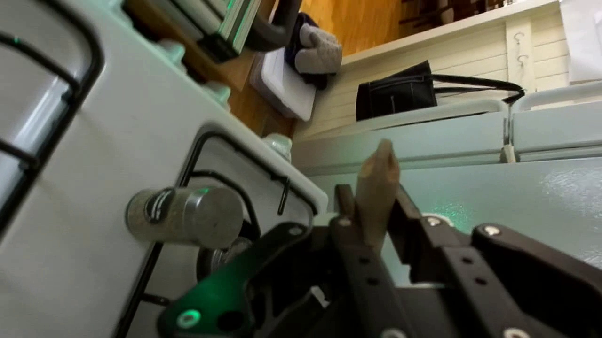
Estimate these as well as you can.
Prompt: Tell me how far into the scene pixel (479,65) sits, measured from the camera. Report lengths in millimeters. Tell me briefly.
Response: Pixel (479,65) has a depth from the camera of 1428 mm.

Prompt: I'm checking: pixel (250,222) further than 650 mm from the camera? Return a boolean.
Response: false

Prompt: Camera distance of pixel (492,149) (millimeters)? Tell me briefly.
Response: From the lens, pixel (492,149) is about 505 mm away.

